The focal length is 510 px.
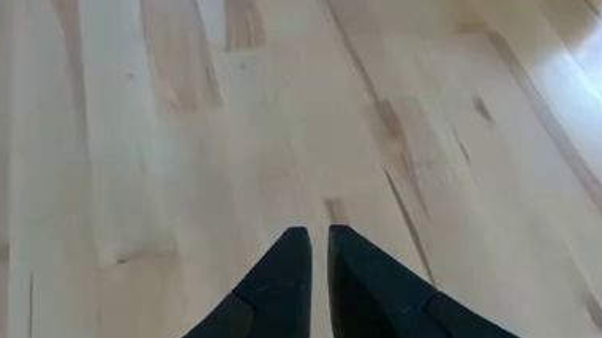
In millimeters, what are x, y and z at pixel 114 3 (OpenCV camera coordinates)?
(-140, -124, 380)

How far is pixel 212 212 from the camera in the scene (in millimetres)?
298

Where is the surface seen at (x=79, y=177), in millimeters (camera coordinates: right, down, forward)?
(-132, 5, 301)

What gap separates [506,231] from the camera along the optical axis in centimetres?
30.9

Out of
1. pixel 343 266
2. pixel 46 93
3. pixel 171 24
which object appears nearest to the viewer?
pixel 343 266

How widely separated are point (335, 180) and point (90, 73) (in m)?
0.180

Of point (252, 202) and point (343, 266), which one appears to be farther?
point (252, 202)

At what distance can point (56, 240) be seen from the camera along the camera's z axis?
279 millimetres

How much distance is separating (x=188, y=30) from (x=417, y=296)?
1.095 feet

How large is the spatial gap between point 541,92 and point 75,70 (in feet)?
1.063

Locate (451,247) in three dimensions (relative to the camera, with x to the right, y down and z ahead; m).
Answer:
(0.086, 0.045, 0.300)

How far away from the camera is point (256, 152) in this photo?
1.056ft

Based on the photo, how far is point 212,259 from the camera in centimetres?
28.2

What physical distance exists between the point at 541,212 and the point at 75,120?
294 millimetres

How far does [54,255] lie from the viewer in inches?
10.81

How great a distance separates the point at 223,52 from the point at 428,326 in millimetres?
322

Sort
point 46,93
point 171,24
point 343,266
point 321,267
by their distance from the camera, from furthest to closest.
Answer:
point 171,24
point 46,93
point 321,267
point 343,266

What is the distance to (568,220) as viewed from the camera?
31.7 centimetres

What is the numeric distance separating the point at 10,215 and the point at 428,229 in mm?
240

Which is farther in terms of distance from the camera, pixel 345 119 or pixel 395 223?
pixel 345 119

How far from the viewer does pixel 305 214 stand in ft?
0.994

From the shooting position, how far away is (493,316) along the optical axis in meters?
0.280

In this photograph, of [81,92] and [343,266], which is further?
[81,92]
